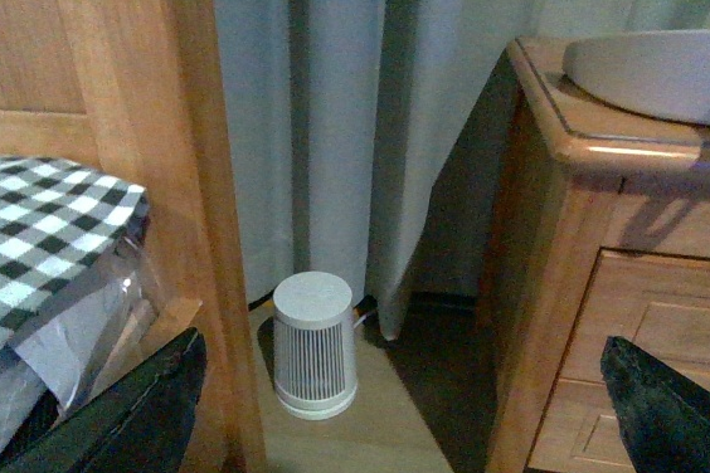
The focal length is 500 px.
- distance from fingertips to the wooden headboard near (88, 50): 10 in.
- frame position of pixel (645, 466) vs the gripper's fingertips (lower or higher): Lower.
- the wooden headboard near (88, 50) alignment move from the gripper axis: Left by 6 in, up by 1 in.
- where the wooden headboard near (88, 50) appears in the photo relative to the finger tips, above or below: Above.
